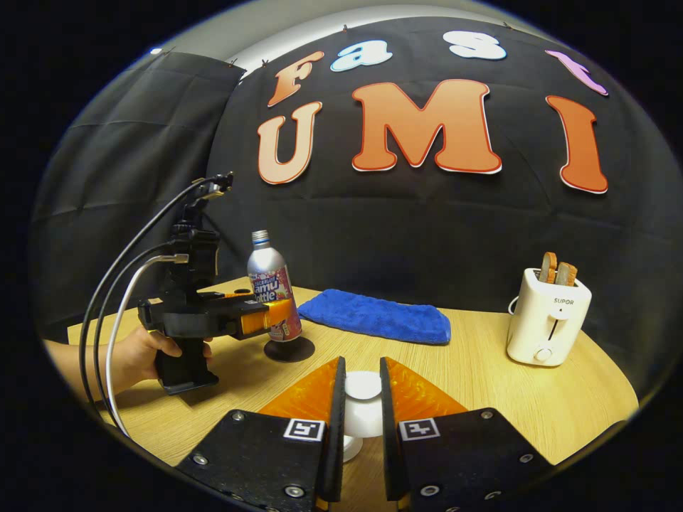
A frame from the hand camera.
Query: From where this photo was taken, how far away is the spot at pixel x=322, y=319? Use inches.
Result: 19.7 inches
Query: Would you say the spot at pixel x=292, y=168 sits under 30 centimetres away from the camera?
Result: No
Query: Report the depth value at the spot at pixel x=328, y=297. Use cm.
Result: 62.1 centimetres
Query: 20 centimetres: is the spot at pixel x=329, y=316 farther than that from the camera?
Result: Yes
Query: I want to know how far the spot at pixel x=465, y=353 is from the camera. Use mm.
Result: 342 millimetres
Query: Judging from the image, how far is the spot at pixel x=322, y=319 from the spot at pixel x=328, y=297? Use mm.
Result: 125 millimetres
